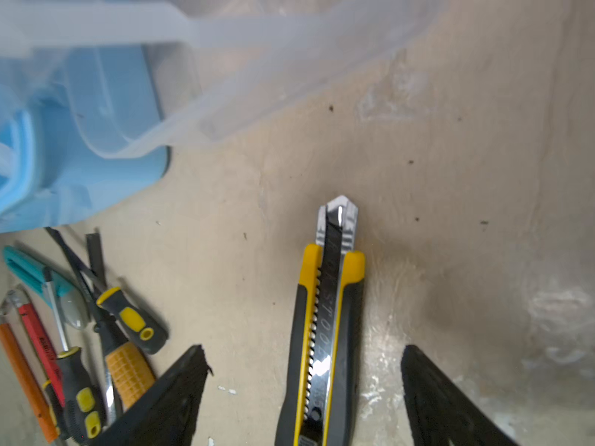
> How far would I have to move to get from the surface at (421, 95) to the yellow-black utility knife seen at (328, 309) in a straight line (cm)?
9.6 centimeters or so.
> How far would I have to move to get from the surface at (256, 274) to the surface at (132, 353) in a straight line (cm)?
13.4 centimeters or so.
> How far would I have to move to get from the surface at (276, 130) to the surface at (450, 332) in a straight line (cm)?
12.0 centimeters or so.
